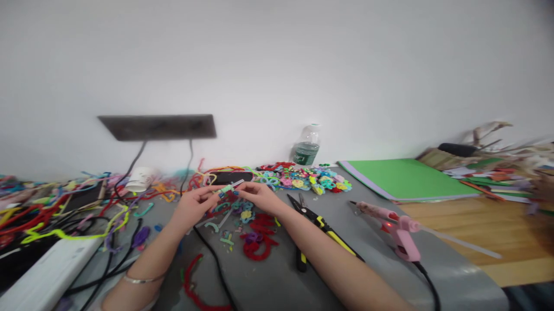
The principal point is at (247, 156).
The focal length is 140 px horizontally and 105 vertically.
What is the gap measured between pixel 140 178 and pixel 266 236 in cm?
39.0

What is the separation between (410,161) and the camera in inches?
22.22

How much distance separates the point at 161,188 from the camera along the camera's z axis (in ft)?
1.264

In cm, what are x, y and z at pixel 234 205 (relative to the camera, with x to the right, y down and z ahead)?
(-3.2, 16.2, 33.5)

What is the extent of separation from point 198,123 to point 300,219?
360 mm

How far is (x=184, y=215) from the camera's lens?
24.2cm

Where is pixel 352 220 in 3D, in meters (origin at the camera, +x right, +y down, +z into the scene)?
(0.247, 0.203, 0.318)

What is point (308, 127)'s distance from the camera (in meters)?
0.380

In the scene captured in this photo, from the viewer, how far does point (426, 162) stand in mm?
528

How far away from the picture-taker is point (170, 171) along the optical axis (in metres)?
0.449

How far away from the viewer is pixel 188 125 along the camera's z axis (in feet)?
1.103

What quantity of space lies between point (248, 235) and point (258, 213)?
65mm

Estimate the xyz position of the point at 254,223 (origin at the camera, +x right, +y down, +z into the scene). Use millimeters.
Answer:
(16, 202, 304)

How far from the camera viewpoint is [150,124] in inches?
12.30

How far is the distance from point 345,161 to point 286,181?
294 mm

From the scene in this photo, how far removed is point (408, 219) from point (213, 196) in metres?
0.353

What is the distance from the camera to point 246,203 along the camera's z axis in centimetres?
34.8
